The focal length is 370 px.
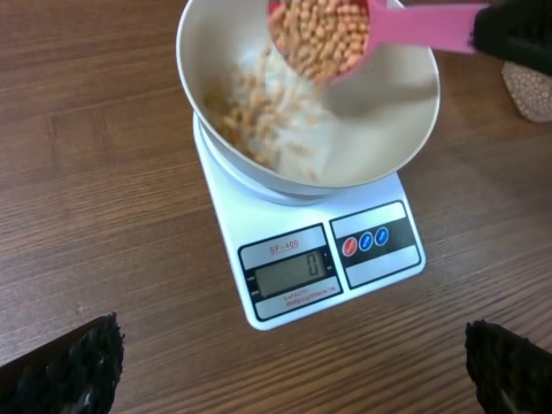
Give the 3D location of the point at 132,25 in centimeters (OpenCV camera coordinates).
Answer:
(-12.3, -15.6, 33.0)

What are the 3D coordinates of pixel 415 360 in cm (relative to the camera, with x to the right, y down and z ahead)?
(11.0, 12.1, 28.6)

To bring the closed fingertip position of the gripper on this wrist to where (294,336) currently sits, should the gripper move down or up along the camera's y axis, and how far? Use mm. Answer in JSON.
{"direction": "down", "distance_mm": 62}

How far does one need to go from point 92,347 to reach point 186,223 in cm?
20.5

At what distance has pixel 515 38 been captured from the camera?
155 millimetres

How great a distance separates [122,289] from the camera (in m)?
0.268

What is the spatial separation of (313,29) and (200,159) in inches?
5.38

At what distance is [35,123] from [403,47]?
279 millimetres

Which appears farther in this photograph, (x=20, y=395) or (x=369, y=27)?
(x=369, y=27)

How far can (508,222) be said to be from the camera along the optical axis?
1.102 feet

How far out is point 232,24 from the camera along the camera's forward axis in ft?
0.869

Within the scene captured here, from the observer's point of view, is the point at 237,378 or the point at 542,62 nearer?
the point at 542,62

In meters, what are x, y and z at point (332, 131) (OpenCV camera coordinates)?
(0.044, -0.058, 0.284)

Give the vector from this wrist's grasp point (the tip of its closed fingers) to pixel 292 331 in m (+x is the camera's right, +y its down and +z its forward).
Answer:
(0.007, 0.059, 0.183)

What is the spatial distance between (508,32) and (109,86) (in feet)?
0.927

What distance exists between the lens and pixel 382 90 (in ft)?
0.936

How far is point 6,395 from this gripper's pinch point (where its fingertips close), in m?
0.059

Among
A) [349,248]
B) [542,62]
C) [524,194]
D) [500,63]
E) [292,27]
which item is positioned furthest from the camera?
[500,63]

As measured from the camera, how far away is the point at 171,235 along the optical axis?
28.4 cm

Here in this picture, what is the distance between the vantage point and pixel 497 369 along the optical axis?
0.082 meters

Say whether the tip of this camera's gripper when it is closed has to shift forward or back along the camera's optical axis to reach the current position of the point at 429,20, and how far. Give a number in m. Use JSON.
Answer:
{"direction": "forward", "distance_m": 0.082}

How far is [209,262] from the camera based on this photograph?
283mm

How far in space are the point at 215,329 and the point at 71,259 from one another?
11.1 cm

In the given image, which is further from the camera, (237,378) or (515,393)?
(237,378)

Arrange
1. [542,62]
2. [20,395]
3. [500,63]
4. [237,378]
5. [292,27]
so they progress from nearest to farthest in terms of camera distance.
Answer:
[20,395]
[542,62]
[292,27]
[237,378]
[500,63]

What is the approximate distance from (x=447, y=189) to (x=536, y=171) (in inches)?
4.31

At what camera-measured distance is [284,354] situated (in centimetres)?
27.2
